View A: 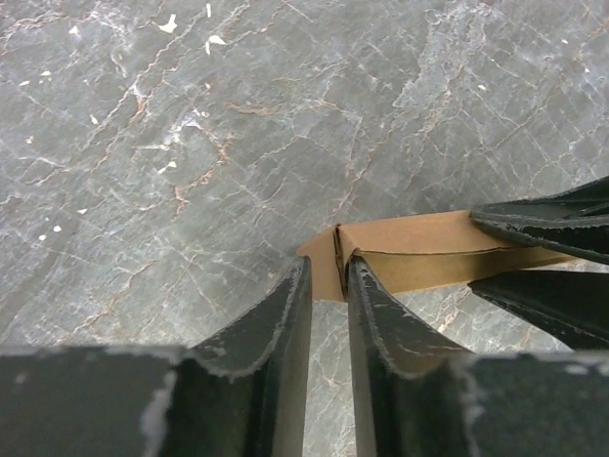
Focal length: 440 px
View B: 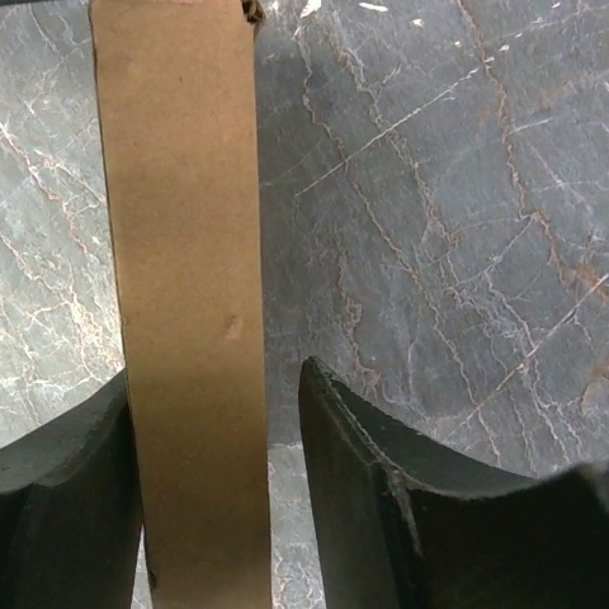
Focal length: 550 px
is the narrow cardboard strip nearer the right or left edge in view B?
left

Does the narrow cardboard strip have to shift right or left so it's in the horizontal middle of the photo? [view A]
left

